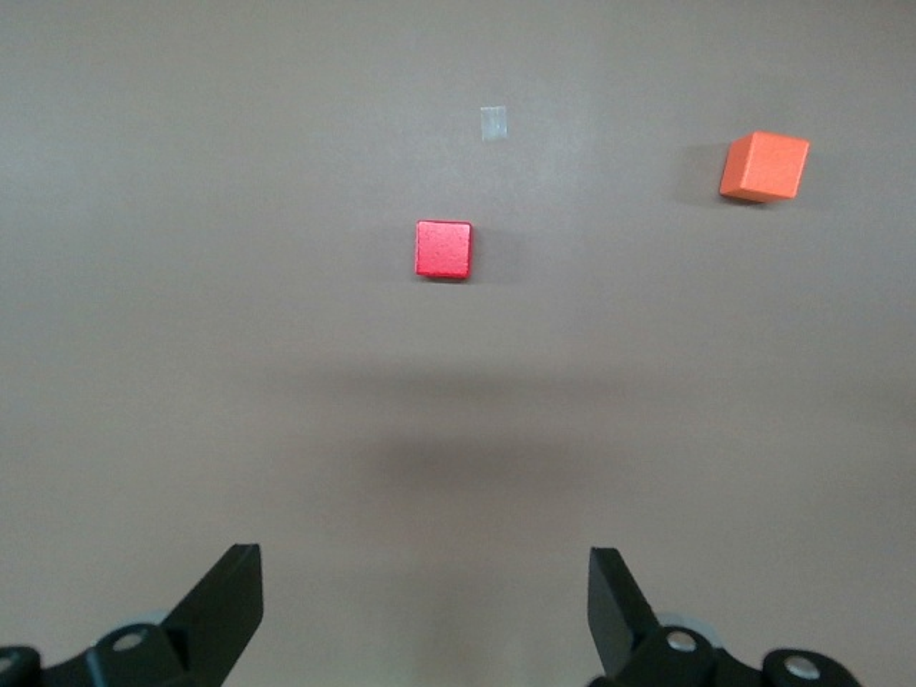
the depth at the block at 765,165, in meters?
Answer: 0.470
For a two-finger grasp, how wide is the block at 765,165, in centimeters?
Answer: 6.1
